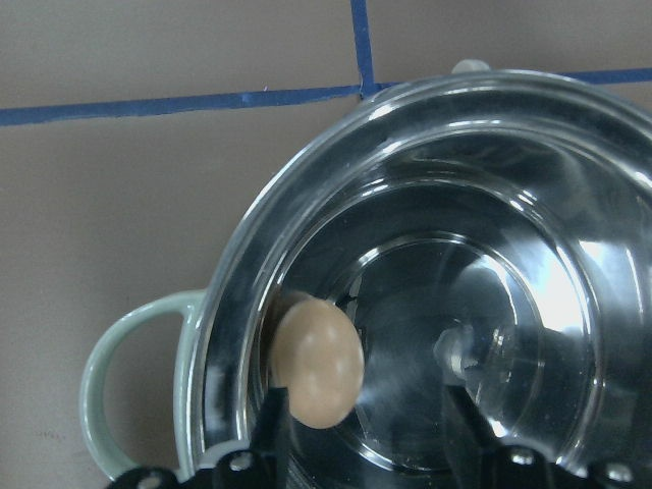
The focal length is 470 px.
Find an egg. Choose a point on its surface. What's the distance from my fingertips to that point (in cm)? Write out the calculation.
Where the fingertips would meet: pixel (365, 415), depth: about 16.0 cm
Egg: pixel (316, 356), depth: about 21.2 cm
Forward = object depth - fingertip depth = 21.2 - 16.0 = 5.2 cm
Right of the fingertips: about -1.8 cm
Down from the fingertips: about -0.8 cm
Total distance = sqrt(forward^2 + right^2 + down^2) = sqrt(5.2^2 + (-1.8)^2 + (-0.8)^2) = 5.6 cm
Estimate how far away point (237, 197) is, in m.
0.287
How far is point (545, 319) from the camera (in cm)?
26.5
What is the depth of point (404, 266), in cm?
25.9
